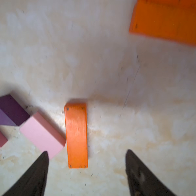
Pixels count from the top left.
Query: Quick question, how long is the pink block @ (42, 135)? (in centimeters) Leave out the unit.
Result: 6.0
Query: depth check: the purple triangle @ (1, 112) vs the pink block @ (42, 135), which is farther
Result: pink block
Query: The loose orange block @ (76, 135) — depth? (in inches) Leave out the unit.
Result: 6.0
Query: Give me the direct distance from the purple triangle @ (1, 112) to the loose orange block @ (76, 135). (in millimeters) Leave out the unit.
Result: 96
